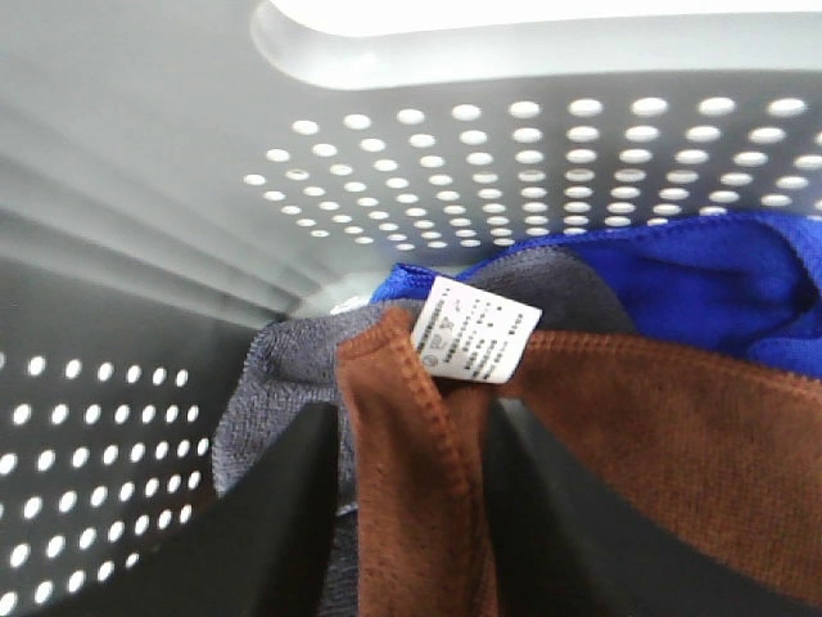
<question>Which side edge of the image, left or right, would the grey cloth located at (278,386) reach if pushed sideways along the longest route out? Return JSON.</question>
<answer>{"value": "right"}</answer>
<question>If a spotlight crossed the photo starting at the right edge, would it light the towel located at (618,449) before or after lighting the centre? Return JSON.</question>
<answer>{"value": "before"}</answer>
